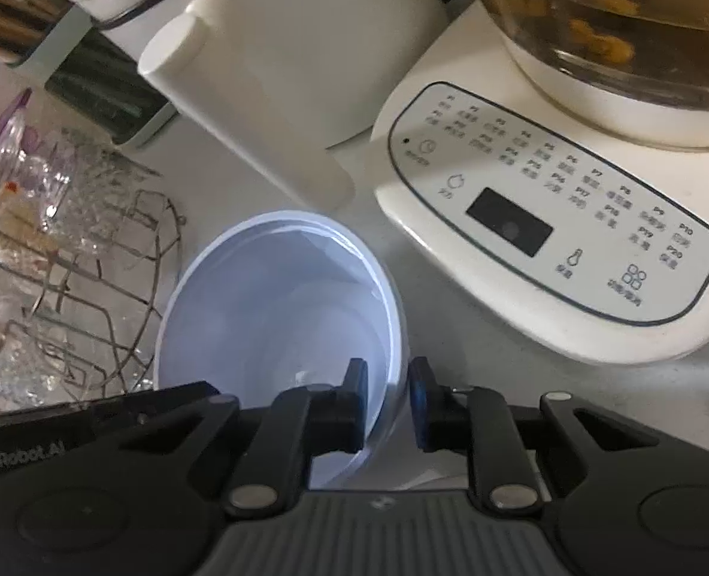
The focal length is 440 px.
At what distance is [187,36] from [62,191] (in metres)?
0.150

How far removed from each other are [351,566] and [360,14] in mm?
189

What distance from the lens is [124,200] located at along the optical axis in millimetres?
227

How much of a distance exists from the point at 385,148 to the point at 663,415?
15.3 cm

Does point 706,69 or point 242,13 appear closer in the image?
point 706,69

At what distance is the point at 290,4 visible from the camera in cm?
14.3

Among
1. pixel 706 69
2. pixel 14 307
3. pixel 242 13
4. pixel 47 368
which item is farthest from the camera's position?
pixel 47 368

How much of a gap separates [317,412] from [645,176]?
12.8 centimetres

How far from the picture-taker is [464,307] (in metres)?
0.177

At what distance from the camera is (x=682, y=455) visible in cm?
5.5

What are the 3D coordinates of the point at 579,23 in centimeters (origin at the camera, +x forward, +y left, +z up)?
(10.1, -6.6, 7.8)

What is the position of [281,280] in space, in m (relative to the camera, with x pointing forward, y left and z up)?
(0.180, 0.030, 0.003)

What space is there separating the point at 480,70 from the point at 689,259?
0.116 meters

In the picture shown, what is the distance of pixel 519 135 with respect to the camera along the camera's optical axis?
150 mm

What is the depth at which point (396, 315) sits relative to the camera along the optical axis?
0.422 ft

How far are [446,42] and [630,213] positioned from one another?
0.119m

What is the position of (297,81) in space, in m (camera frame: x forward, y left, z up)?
(0.178, 0.026, 0.090)

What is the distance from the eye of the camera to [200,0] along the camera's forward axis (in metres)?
0.128

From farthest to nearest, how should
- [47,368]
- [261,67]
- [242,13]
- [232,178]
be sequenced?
[232,178] > [47,368] > [261,67] > [242,13]

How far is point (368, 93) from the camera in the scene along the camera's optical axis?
19.8 cm

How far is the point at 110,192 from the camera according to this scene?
0.215m

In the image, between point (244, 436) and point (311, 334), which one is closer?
point (244, 436)

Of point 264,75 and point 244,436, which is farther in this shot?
point 264,75
